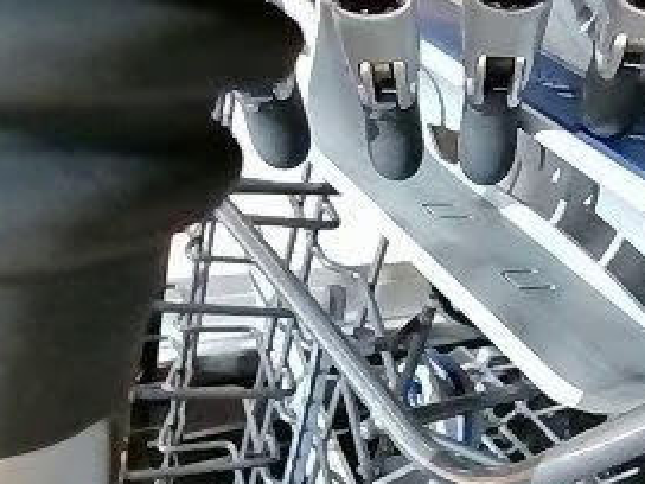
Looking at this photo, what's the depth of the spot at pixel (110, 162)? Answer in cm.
Somewhere near 5.7 cm.
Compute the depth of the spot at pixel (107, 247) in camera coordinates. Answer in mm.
Around 60 mm.
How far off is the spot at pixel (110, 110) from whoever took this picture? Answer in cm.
Approximately 5.7 cm.
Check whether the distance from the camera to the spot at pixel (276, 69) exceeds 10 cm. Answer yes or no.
no
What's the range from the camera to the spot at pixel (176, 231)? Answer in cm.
6.4 cm from the camera.
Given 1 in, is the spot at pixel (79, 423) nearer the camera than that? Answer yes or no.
no
